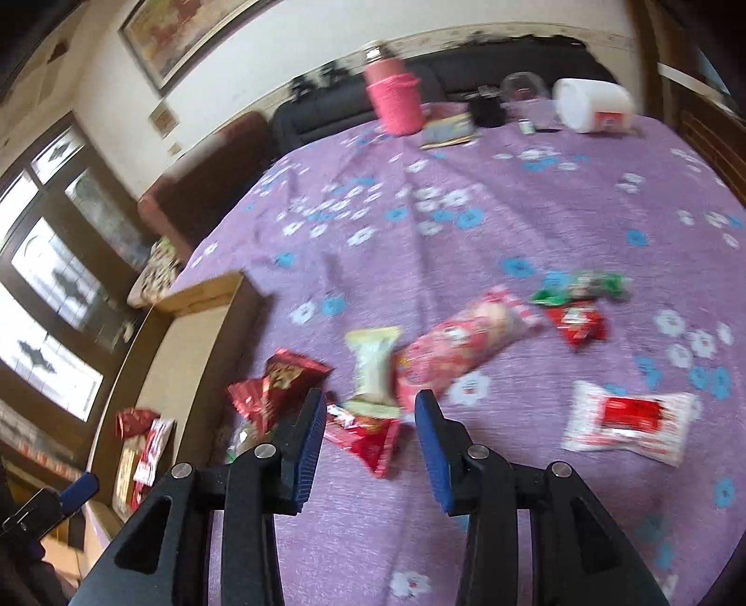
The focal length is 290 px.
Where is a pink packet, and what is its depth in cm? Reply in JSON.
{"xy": [495, 318], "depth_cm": 15.5}
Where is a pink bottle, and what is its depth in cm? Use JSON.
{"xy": [392, 87], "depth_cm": 34.1}
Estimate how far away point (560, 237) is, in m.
0.182
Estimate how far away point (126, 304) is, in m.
2.207
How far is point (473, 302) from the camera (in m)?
0.184
